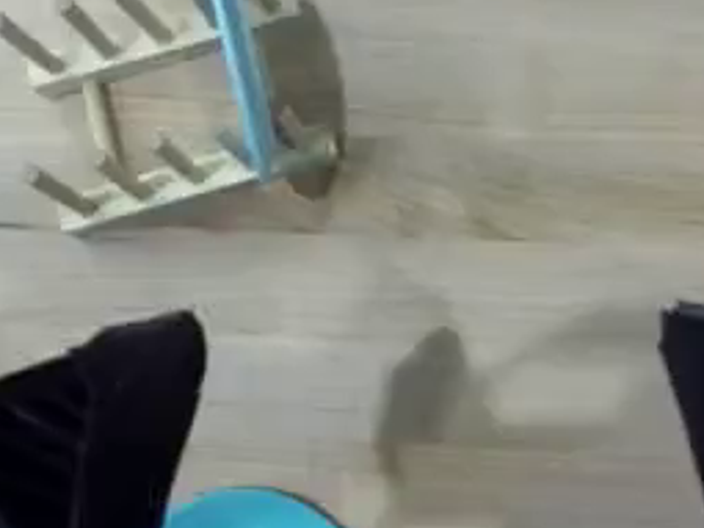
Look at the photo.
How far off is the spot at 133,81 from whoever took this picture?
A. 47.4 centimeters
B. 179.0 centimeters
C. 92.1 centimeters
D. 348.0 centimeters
A
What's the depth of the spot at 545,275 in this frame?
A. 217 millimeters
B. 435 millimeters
B
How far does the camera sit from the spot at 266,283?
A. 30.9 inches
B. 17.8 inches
B
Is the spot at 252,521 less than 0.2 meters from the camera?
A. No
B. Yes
A
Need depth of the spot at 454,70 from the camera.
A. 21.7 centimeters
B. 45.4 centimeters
B
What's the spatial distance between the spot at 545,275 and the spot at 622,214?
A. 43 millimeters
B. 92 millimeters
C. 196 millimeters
A
